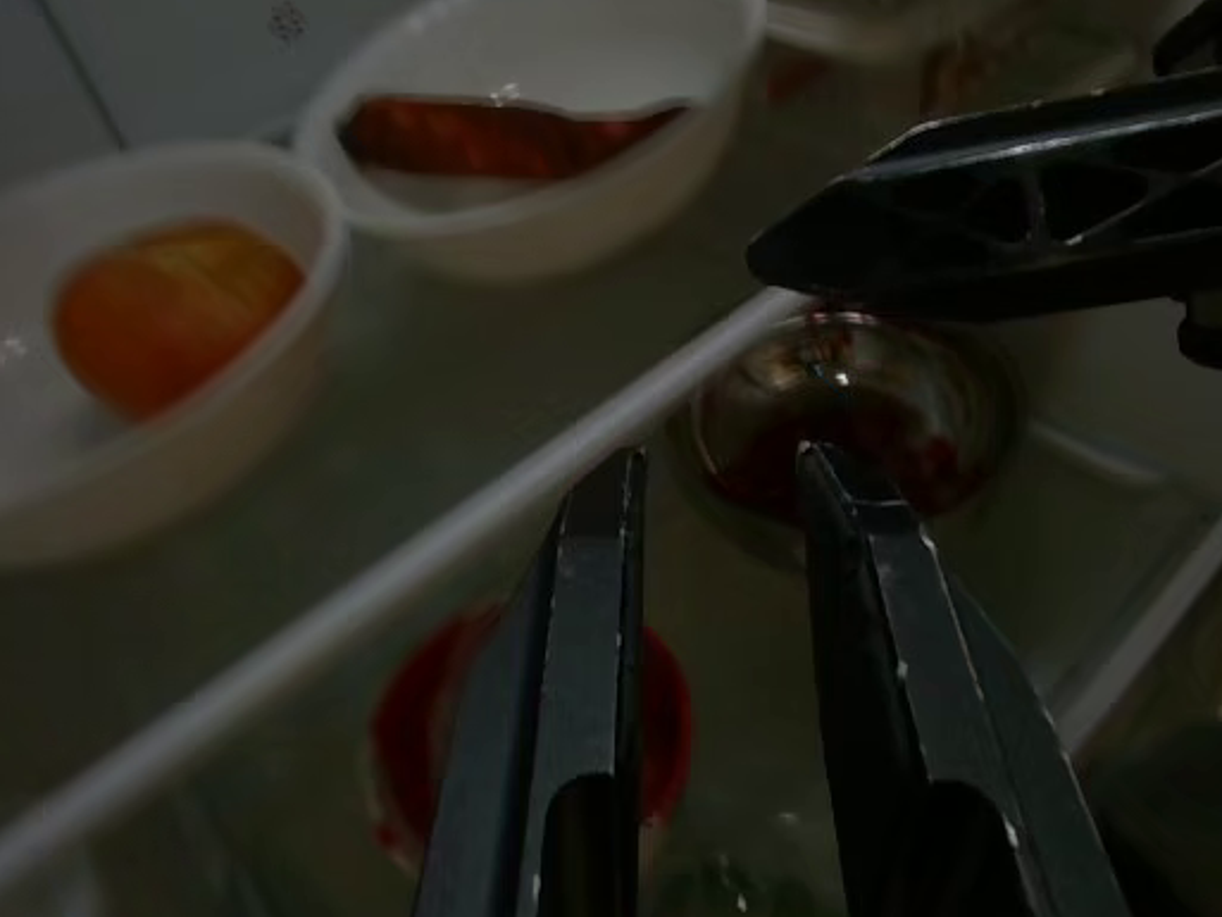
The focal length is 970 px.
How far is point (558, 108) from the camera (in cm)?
32.6
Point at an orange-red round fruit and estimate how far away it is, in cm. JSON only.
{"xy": [153, 317], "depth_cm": 24.4}
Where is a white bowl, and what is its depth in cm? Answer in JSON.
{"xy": [601, 25], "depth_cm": 35.9}
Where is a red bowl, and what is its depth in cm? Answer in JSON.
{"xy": [406, 730], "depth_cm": 38.9}
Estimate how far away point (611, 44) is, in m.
0.358
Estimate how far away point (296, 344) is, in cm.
24.2
